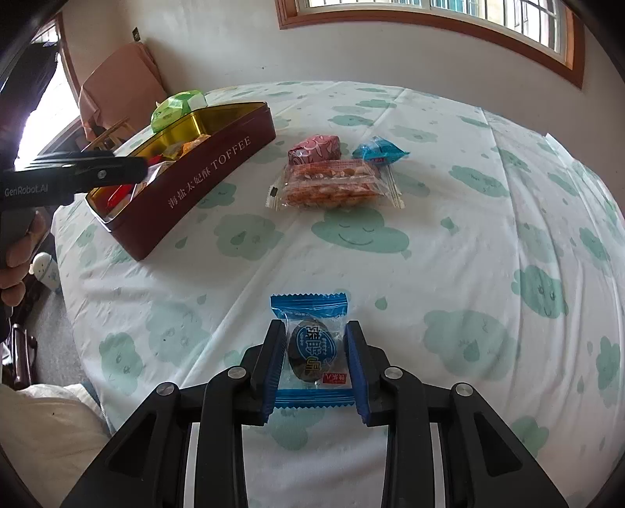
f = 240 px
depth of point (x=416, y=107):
33 centimetres
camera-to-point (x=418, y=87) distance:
82 centimetres
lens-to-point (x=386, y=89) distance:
41 centimetres
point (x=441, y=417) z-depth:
6 centimetres
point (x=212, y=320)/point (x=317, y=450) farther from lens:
point (x=212, y=320)
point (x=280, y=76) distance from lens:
112 centimetres
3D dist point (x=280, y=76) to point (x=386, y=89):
109 centimetres
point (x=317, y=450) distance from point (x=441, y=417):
7 centimetres
